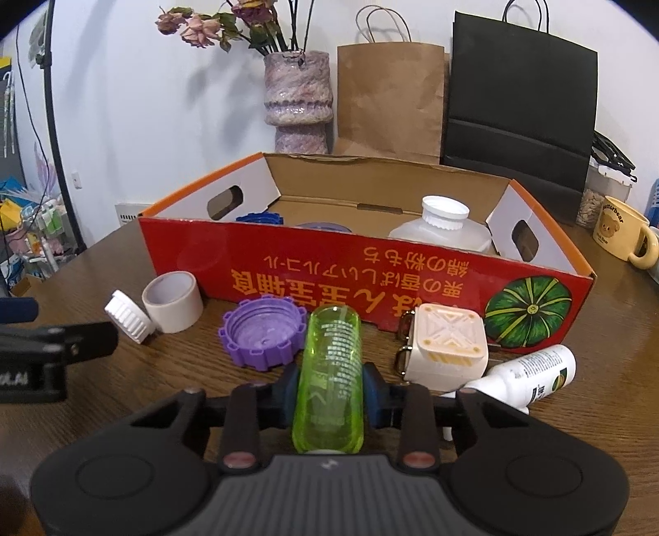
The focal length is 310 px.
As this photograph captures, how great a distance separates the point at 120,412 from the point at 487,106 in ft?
1.895

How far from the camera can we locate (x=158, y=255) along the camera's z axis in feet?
0.735

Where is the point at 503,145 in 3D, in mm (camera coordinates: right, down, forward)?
(278, -246, 393)

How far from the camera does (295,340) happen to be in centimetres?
17.5

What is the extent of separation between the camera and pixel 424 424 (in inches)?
2.78

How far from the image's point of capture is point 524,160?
390 millimetres

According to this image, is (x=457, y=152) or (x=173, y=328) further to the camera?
(x=457, y=152)

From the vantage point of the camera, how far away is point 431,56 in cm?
39.2

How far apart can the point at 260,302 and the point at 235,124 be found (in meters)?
0.673

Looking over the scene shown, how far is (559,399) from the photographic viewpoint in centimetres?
15.2

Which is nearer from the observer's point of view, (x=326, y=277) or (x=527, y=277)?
(x=527, y=277)

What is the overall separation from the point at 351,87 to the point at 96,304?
21.67 inches

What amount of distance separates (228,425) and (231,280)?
161 mm

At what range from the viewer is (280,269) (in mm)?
196

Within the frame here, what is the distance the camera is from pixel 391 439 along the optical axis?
14.1 centimetres

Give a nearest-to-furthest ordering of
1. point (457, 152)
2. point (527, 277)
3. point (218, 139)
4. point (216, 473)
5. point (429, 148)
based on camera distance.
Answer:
point (216, 473)
point (527, 277)
point (457, 152)
point (429, 148)
point (218, 139)

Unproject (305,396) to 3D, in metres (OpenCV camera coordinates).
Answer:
(-0.010, 0.039, 0.118)

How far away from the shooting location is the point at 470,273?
0.524 ft

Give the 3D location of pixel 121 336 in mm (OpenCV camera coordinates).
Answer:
(-167, 31, 201)

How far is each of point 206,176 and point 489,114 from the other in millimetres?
427

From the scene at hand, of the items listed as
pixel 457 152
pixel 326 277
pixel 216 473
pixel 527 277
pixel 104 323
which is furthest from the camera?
pixel 457 152

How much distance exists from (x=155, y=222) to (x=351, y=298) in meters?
0.158

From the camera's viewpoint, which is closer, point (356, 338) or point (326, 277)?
point (356, 338)
